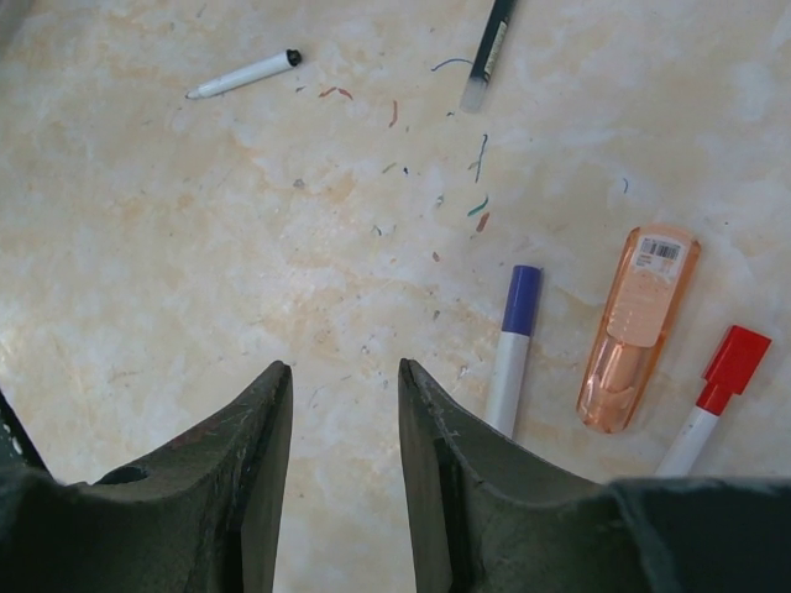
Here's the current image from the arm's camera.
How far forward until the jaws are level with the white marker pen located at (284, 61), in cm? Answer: Roughly 22.6cm
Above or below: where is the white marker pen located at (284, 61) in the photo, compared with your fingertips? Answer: Above
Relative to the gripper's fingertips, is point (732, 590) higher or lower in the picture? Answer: Lower
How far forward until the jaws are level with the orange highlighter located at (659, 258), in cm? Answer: Roughly 6.6cm
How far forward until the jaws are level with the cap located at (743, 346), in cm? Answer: Roughly 3.2cm
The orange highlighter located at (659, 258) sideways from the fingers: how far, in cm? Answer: 12.2cm right
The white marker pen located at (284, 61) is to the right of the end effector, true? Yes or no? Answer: No
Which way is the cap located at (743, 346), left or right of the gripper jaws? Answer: Right
